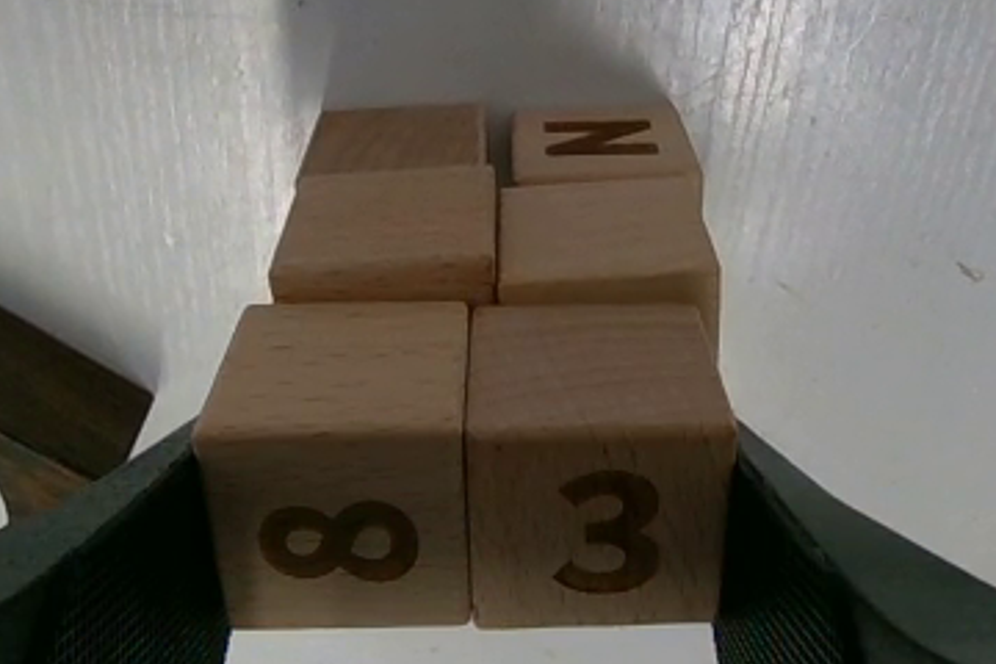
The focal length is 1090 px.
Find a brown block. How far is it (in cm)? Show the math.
Position in the image: (352, 136)
Opposite edges: (311, 144), (485, 132)
Apparent span = √((485 − 311)² + (144 − 132)²) = 174 px
True span ≈ 2.9 cm
Depth = focal length × true span ÷ apparent span = 1090 × 2.9 ÷ 174 = 18.2 cm
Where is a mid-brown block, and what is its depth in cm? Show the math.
Position in the image: (598, 413)
Opposite edges: (601, 308), (601, 623)
Apparent span = 623 − 308 = 315 px
True span ≈ 3.8 cm
Depth = focal length × true span ÷ apparent span = 1090 × 3.8 ÷ 315 = 13.1 cm
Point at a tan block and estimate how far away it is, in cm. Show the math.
Position in the image: (366, 233)
Opposite edges: (283, 235), (493, 235)
Apparent span = 493 − 283 = 210 px
True span ≈ 2.9 cm
Depth = focal length × true span ÷ apparent span = 1090 × 2.9 ÷ 210 = 15.1 cm
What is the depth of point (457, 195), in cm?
15.6
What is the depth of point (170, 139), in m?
0.19
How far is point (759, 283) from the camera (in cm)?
21.2
